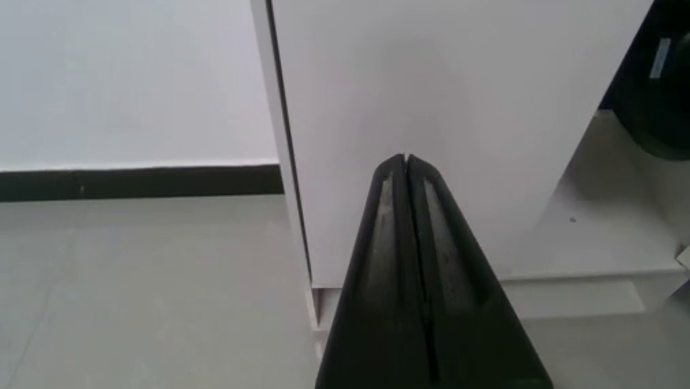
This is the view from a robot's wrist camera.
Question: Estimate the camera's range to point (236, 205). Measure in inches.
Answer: It's roughly 20.7 in from the lens.

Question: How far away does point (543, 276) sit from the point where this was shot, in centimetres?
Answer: 37.8 cm from the camera.

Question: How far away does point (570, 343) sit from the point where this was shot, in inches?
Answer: About 17.5 in.

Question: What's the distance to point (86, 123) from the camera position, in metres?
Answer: I'd estimate 0.457 m.

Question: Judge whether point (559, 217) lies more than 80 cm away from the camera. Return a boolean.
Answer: false

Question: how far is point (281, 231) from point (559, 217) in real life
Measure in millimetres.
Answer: approx 292 mm

